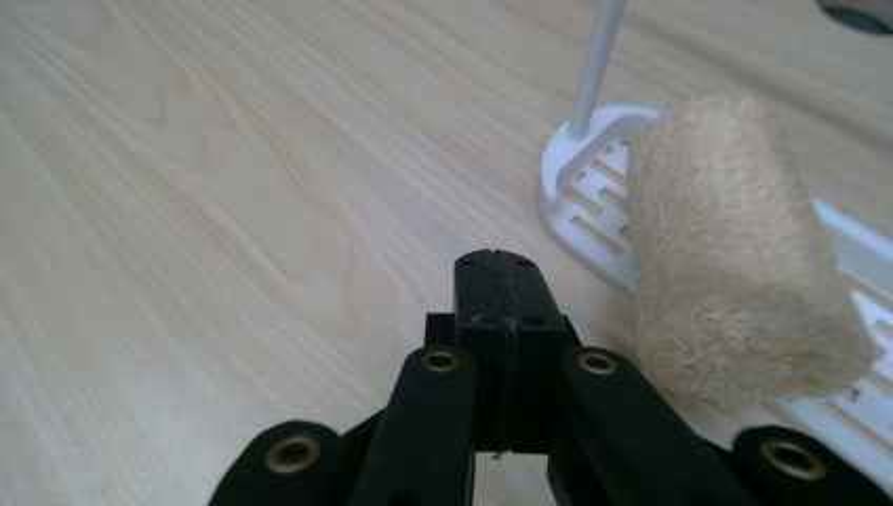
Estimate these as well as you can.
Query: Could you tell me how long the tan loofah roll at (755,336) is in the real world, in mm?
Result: approximately 83 mm
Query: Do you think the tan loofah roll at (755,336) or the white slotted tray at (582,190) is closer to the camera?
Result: the tan loofah roll
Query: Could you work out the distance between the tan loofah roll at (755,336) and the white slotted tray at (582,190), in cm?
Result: approximately 8.7 cm
